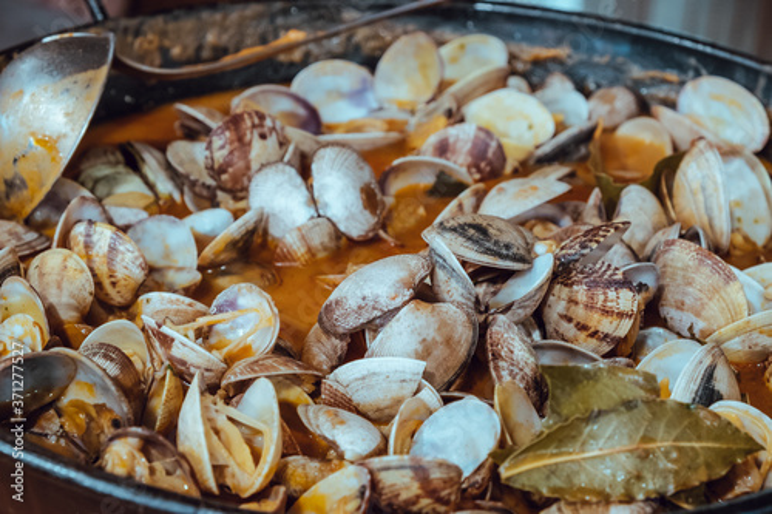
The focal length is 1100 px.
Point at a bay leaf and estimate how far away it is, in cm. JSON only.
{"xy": [629, 453], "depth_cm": 30.6}
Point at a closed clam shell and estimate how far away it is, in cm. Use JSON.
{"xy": [372, 292], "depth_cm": 35.6}
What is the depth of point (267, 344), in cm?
35.7
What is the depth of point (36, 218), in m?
0.440
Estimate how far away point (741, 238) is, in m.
0.448
